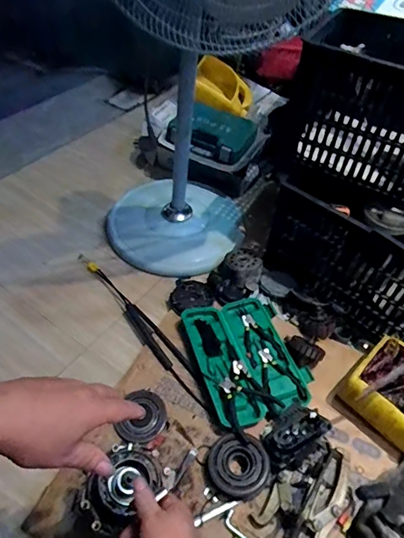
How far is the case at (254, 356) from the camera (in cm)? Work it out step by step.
Edge pixels: (232, 302), (275, 416)
True span ≈ 27.1 cm
Span in the image = √((275 − 232)² + (416 − 302)²) = 122 px
Focal length ≈ 420 px
Distance = focal length × true span / span in the image = 420 × 27.1 / 122 = 93.3 cm
